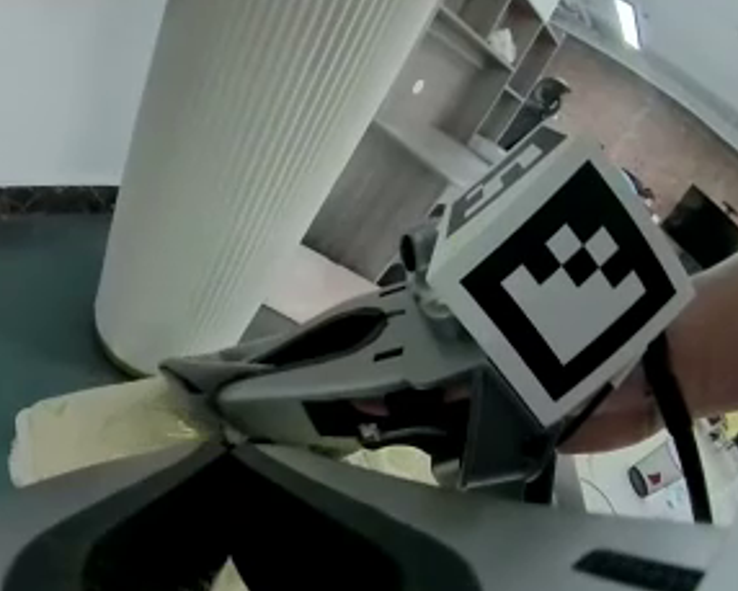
(1) What is the distance between the camera and pixel (86, 406)? Use a full sentence.
Solution: In this image, the depth of pixel (86, 406) is roughly 16.3 cm.
(2) What is the distance between the camera and pixel (445, 256)? Use a full sentence.
Solution: In this image, the depth of pixel (445, 256) is roughly 12.3 cm.
(3) What is the distance between the camera and pixel (396, 336)? Use a full sentence.
Solution: In this image, the depth of pixel (396, 336) is roughly 16.6 cm.
(4) What is the distance between the camera and pixel (538, 207)? Use a full sentence.
Solution: In this image, the depth of pixel (538, 207) is roughly 11.1 cm.
(5) What is the distance between the camera and pixel (86, 34)? Use a full sentence.
Solution: In this image, the depth of pixel (86, 34) is roughly 48.1 cm.
